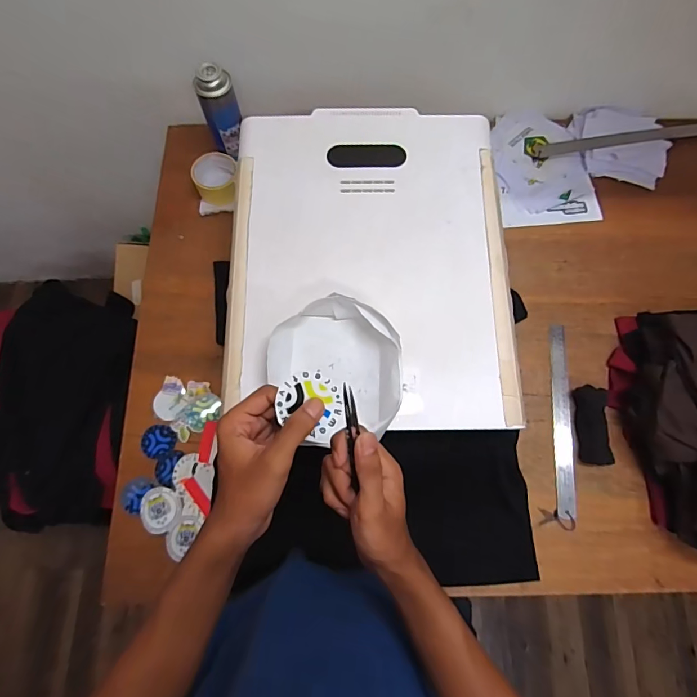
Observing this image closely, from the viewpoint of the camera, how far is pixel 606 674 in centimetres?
128.6

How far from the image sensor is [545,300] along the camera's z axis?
0.775 m

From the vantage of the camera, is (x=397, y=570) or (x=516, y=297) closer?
(x=397, y=570)

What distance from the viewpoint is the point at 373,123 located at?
26.76 inches

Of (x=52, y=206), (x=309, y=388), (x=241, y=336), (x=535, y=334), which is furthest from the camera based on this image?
(x=52, y=206)

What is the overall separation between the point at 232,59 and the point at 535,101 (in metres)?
0.711

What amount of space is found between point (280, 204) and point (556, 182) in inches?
22.28

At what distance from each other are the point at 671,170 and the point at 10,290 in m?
2.191

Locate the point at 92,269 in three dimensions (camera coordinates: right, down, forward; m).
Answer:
(-1.131, -0.346, 1.868)

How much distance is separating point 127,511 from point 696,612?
166.6 cm

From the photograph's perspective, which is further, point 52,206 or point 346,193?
point 52,206

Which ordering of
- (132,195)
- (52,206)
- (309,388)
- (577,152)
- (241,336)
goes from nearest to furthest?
(309,388) < (241,336) < (577,152) < (52,206) < (132,195)

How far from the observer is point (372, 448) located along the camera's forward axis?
0.355m

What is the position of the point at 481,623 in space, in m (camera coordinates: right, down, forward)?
(0.404, 0.839, 1.292)

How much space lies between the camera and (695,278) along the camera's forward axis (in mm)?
780

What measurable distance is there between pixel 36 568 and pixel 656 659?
6.436ft

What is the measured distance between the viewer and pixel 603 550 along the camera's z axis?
658 mm

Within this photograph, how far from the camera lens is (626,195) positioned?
84.8 cm

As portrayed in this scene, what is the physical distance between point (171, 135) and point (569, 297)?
855 mm

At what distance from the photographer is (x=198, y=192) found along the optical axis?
839mm

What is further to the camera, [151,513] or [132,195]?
[132,195]

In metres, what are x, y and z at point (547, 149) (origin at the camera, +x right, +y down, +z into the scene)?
(0.403, -0.403, 0.859)

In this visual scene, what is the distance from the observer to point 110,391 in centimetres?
88.0
